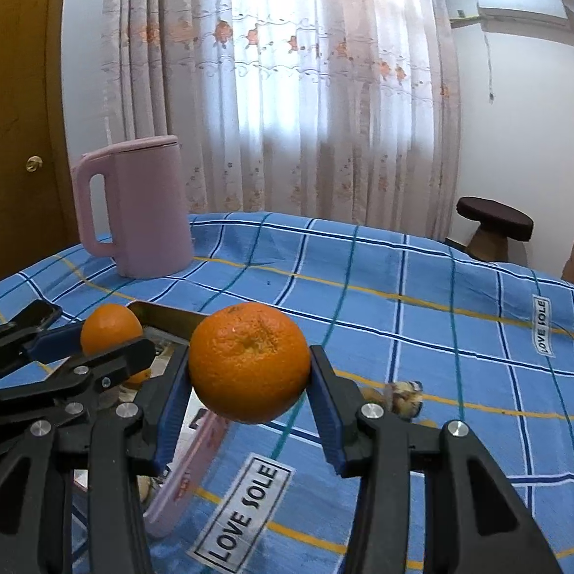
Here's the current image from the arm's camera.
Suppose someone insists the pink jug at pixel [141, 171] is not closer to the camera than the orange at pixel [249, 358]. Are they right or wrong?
right
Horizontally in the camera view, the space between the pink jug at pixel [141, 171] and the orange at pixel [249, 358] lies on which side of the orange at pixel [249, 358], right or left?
left
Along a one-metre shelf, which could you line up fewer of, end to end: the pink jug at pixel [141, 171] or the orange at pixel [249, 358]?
the pink jug
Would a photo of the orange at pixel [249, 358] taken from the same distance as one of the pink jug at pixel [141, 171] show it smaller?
yes
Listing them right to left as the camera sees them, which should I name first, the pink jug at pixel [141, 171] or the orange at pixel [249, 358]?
the orange
